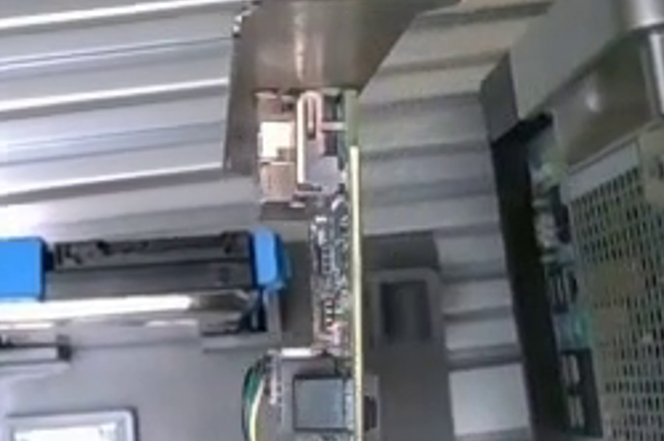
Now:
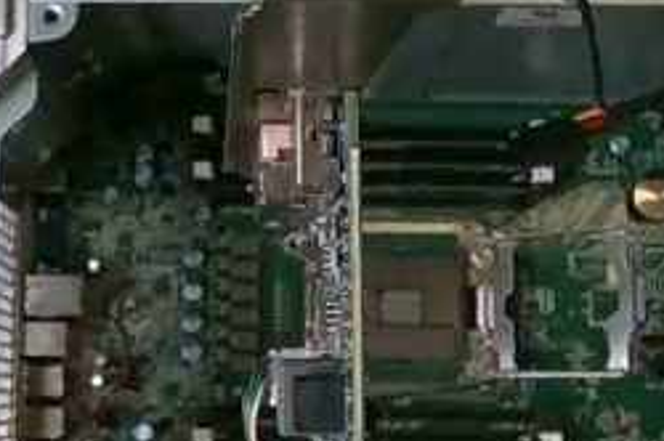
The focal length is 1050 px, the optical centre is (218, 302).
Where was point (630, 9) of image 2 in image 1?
out of view
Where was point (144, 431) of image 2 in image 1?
out of view
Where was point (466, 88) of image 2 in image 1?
out of view
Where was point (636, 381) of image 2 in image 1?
out of view
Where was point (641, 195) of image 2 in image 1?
out of view
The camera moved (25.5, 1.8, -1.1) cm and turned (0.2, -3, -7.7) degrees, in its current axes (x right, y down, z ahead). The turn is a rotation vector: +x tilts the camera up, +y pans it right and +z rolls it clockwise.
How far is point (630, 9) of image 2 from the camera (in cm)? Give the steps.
In image 1: out of view, so can't triangulate
Estimated depth ~ 32.4 cm
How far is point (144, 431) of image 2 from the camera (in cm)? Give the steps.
In image 1: out of view, so can't triangulate
Estimated depth ~ 45.3 cm
